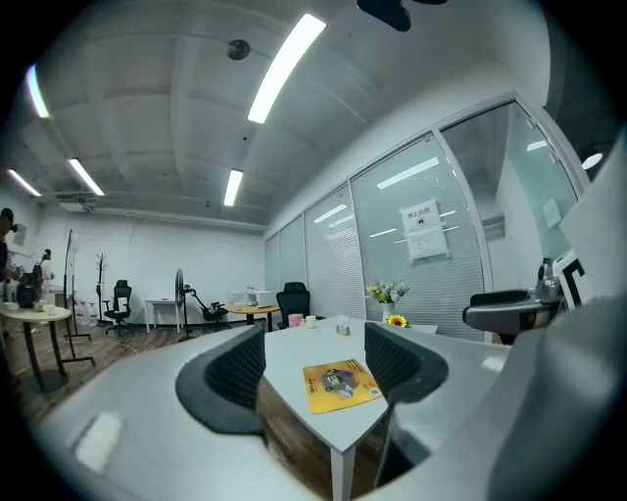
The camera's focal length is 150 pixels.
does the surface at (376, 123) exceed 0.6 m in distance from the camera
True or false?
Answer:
true
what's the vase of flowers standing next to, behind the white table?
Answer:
it's next to the glass partition wall.
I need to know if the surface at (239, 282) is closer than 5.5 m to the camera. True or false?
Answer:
true
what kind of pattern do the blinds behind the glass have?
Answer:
thin horizontal stripes
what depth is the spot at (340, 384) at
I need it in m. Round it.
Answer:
about 0.4 m
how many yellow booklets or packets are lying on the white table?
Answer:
there's one.
